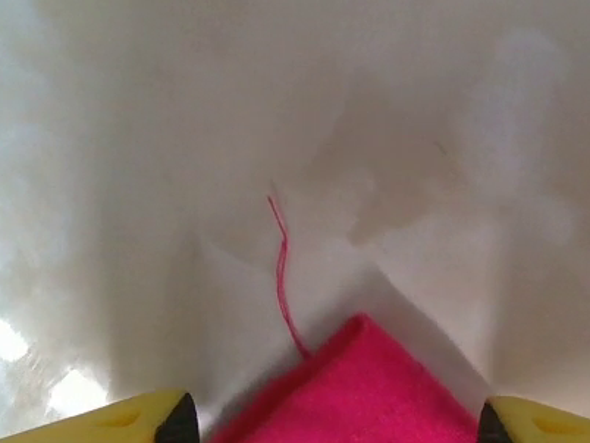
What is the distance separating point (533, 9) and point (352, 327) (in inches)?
2.18

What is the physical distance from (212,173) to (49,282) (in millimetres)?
32

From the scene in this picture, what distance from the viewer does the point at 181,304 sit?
0.094 metres

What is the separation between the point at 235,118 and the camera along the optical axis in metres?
0.085

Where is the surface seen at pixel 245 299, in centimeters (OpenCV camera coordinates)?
(-0.8, 1.3, 9.4)

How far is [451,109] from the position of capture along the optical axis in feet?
0.273

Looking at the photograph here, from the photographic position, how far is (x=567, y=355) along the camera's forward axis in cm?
9.6

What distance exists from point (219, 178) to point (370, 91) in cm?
2.6

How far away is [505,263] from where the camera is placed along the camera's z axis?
3.56 inches

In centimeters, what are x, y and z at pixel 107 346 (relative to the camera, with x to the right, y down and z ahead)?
(-3.1, 2.1, 9.7)

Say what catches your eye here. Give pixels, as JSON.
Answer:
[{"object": "loose thread", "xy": [281, 272]}]

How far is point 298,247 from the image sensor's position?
9.1 centimetres

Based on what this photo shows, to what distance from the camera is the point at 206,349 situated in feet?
0.318

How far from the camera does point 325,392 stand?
0.319 feet

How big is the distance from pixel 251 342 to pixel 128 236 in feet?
0.086
